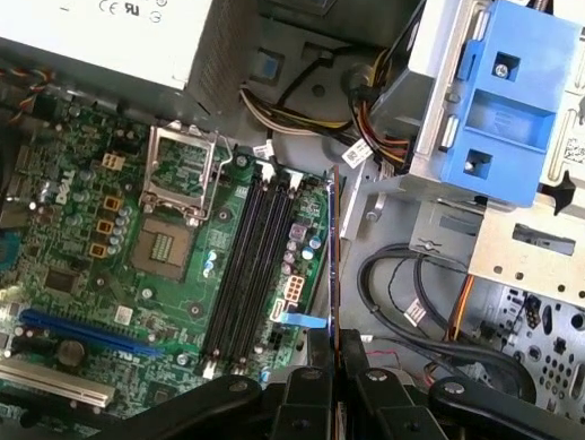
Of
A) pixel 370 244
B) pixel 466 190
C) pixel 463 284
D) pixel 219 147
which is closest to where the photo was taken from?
pixel 466 190

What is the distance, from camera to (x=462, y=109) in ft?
0.618

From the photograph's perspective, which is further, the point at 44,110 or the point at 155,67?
the point at 44,110

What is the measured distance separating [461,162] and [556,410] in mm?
181

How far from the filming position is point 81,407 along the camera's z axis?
341mm

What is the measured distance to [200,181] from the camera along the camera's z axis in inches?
12.93

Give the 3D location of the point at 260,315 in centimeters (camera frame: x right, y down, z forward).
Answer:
(-2.4, 7.2, 34.1)

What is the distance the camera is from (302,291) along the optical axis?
13.44 inches

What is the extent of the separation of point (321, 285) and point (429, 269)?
3.38 inches

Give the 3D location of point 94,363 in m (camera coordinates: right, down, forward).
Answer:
(-0.151, 0.109, 0.346)

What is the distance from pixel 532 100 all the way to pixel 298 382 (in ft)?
0.504

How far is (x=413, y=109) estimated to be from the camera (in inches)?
9.96

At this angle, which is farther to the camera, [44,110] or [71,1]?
[44,110]

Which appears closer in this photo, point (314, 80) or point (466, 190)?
point (466, 190)

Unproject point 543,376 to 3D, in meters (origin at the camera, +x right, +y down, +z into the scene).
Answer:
(0.160, 0.099, 0.282)

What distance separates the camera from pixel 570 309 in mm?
271

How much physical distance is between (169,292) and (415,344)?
0.621 ft

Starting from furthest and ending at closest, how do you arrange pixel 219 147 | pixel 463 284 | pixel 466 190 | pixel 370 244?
1. pixel 370 244
2. pixel 219 147
3. pixel 463 284
4. pixel 466 190

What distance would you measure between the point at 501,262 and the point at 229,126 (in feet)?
0.681

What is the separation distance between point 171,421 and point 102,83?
0.720 feet

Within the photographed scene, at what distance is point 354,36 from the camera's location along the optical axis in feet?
1.056

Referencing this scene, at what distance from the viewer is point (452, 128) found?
18.8 centimetres

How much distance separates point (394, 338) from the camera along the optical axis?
0.337 meters
